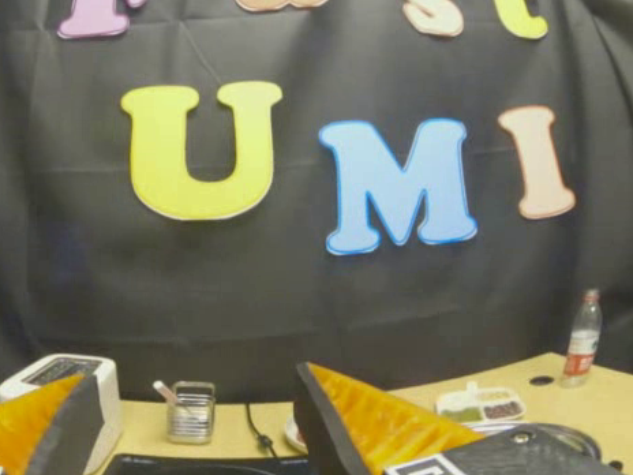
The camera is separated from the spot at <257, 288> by 36.3 inches.
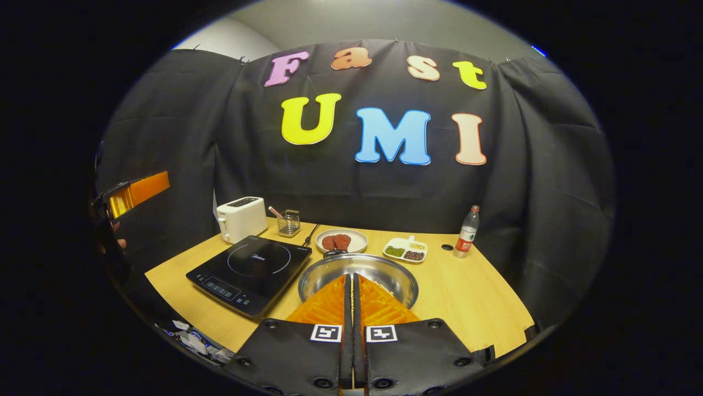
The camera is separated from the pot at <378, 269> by 18.7 inches.
